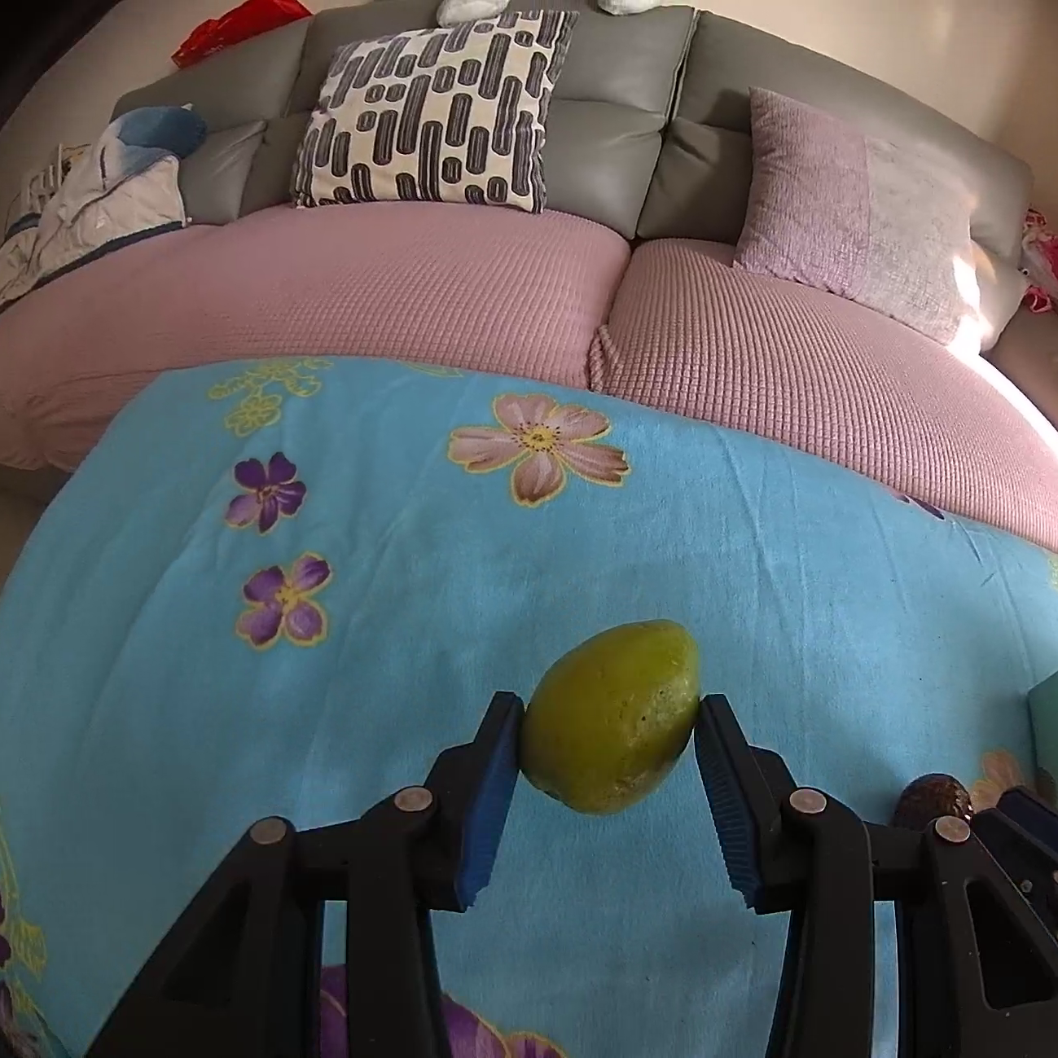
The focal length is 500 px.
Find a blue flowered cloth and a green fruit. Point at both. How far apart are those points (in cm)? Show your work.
Blue flowered cloth: at (285, 589), depth ≈ 16.6 cm
Green fruit: at (611, 713), depth ≈ 10.0 cm
Offset across the image ≈ 12.7 cm
Depth offset = 16.6 - 10.0 = 6.6 cm
Straight-line distance = √(offset across the image² + depth offset²) = √(12.7² + 6.6²) = 14.3 cm
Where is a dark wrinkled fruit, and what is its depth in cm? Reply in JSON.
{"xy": [937, 795], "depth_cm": 14.6}
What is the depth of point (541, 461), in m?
0.24
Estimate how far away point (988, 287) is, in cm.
59.5
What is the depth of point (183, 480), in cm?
17.9
